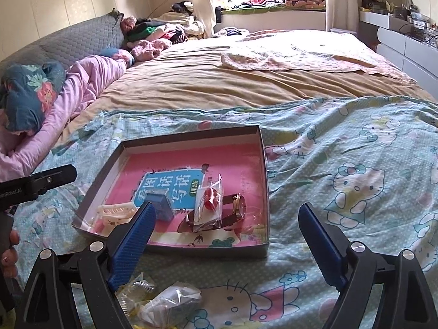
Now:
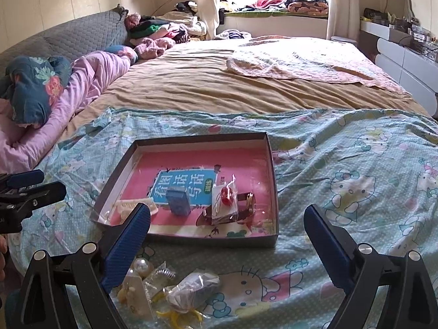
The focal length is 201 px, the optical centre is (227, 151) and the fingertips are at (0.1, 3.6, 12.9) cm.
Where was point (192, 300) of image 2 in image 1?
[167, 317]
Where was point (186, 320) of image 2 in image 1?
out of view
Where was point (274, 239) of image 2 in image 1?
[265, 248]
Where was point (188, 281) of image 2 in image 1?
[164, 296]
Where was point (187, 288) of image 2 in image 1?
[162, 304]
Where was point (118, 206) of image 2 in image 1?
[101, 212]
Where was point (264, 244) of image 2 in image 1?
[253, 254]
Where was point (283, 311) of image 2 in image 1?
out of view
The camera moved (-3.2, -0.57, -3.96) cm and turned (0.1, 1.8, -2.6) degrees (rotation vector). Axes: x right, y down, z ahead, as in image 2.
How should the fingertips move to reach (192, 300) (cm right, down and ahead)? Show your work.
In image 1: (167, 317)
Lens distortion: too large to triangulate
Depth ≈ 18.1 cm
Right of the camera ≈ -3.9 cm
Down from the camera ≈ 16.9 cm
From the fingertips = (right, down, depth) - fingertips = (-3.9, 16.9, 18.1) - (0.1, 3.6, 12.9) = (-4.0, 13.3, 5.2) cm
Is that point where the fingertips would close? no
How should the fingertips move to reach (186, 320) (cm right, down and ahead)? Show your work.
In image 1: out of view, so can't triangulate
Depth ≈ 17.2 cm
Right of the camera ≈ -4.8 cm
Down from the camera ≈ 19.9 cm
From the fingertips = (right, down, depth) - fingertips = (-4.8, 19.9, 17.2) - (0.1, 3.6, 12.9) = (-4.9, 16.3, 4.3) cm
Is that point where the fingertips would close? no
